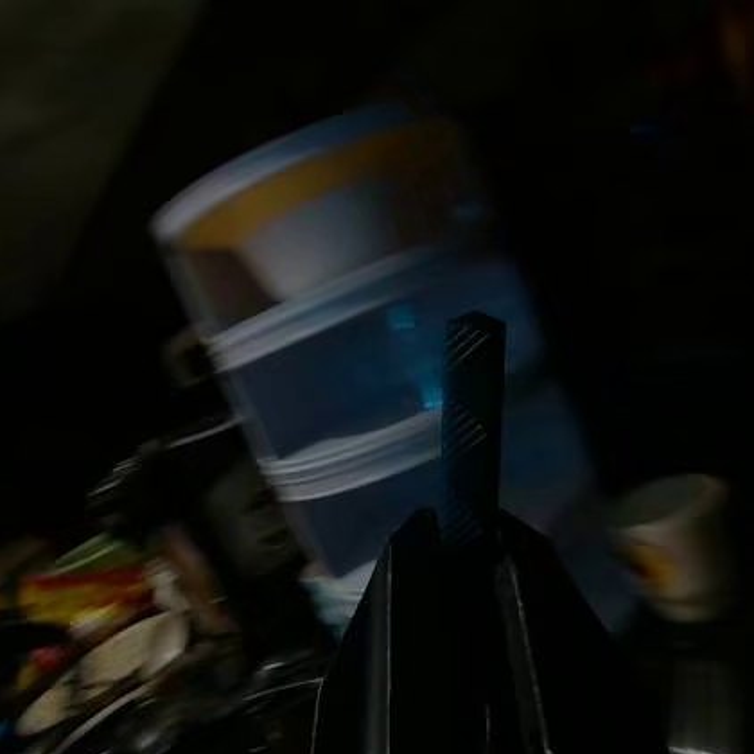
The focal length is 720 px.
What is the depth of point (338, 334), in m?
0.481
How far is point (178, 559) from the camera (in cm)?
78.6
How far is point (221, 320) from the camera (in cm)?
51.0
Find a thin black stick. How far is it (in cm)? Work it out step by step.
Position in the image: (469, 422)
Opposite edges: (466, 545), (476, 312)
Span in the image = sqrt((476 - 466)^2 + (545 - 312)^2) = 233 px
Physical span ≈ 3.1 cm
Depth = focal length * physical span / span in the image = 720 * 3.1 / 233 = 9.6 cm
